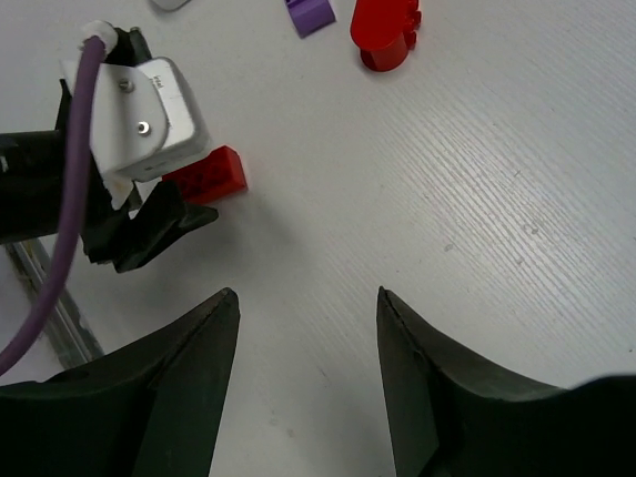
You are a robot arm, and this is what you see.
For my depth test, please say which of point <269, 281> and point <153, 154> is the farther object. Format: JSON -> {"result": "point <269, 281>"}
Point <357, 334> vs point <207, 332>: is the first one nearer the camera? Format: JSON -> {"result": false}
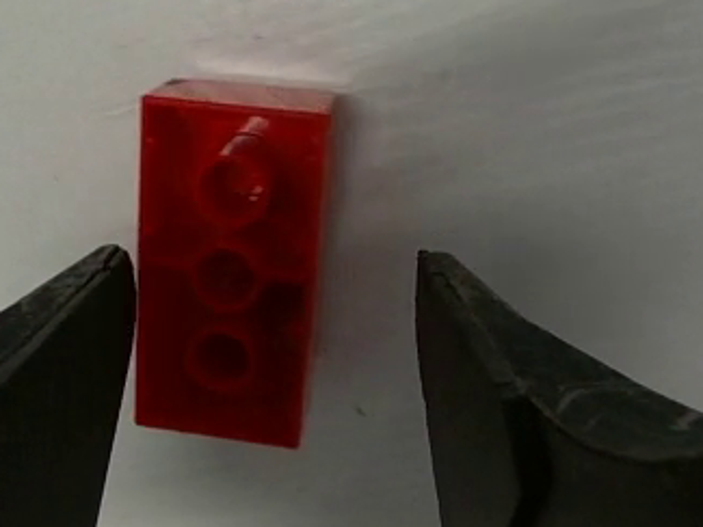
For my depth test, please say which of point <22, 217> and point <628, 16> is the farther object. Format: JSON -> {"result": "point <22, 217>"}
